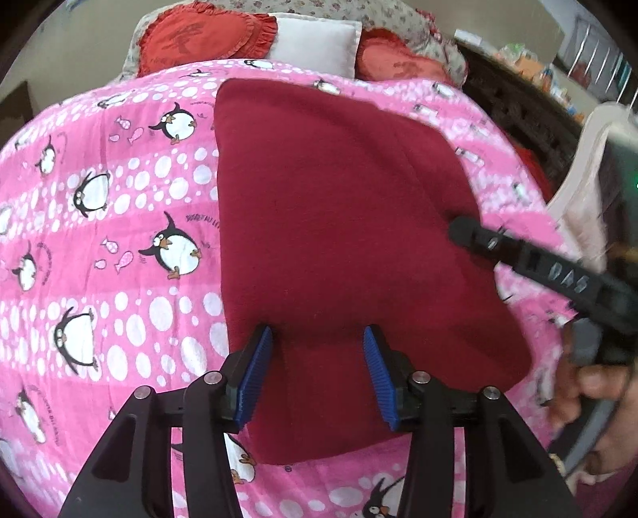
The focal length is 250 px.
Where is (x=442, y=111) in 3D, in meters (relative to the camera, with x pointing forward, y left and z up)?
(0.357, -0.228, 0.277)

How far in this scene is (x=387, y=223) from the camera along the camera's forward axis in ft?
0.465

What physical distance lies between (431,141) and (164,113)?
0.850ft

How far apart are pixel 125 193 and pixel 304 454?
0.249 m

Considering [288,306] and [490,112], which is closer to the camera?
[288,306]

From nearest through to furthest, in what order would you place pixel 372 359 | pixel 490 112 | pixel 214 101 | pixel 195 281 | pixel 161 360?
pixel 372 359 < pixel 161 360 < pixel 195 281 < pixel 214 101 < pixel 490 112

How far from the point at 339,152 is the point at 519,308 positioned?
0.236 meters

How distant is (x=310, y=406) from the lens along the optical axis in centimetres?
10.9

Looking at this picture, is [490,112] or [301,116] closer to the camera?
[301,116]

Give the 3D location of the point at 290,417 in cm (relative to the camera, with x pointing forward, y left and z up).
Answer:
(10.6, 1.4, -8.0)

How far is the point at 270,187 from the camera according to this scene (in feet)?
0.461

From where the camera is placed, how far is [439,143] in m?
0.171

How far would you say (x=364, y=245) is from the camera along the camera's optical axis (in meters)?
0.135

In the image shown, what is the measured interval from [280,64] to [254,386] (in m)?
0.470

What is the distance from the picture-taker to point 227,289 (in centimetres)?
12.9

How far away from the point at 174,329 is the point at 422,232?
0.170 m

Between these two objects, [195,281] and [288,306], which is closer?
[288,306]

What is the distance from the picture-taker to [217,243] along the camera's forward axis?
17.1cm

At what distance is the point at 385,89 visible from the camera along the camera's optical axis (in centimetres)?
38.7

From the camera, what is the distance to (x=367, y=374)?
118mm

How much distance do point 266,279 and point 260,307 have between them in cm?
1.5

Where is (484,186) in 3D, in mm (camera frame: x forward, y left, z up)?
(276, -230, 102)

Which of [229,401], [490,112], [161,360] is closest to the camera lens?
[229,401]
